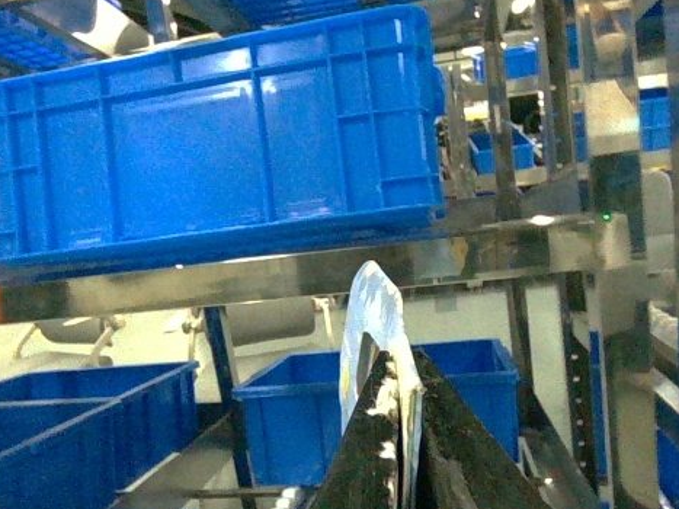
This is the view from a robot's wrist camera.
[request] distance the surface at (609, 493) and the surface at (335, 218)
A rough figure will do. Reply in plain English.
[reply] Somewhere around 33 cm.
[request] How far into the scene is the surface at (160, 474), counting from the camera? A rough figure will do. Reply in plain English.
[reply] It's roughly 101 cm from the lens.
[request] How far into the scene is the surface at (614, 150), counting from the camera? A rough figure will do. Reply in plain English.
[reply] I'd estimate 43 cm.
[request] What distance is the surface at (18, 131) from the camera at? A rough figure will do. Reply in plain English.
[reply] The camera is 52 cm from the surface at (18, 131).
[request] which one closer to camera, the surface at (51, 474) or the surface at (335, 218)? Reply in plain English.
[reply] The surface at (335, 218) is nearer the lens.
